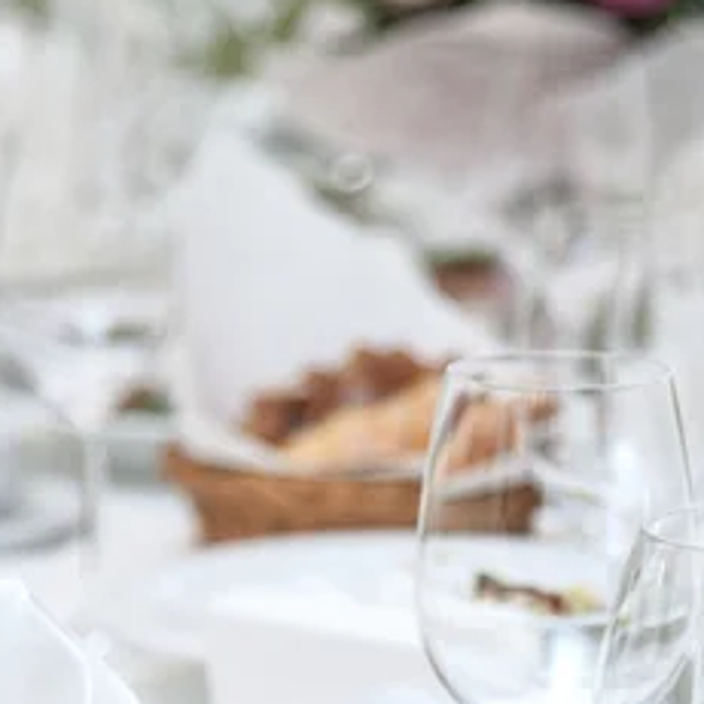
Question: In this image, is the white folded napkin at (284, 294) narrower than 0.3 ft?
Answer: no

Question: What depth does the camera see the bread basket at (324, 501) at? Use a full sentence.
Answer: The estimated depth of the bread basket at (324, 501) from the camera is 5.6 ft.

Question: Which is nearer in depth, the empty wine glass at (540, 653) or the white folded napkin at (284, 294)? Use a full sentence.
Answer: For the empty wine glass at (540, 653) versus the white folded napkin at (284, 294), closer to the camera is the empty wine glass.

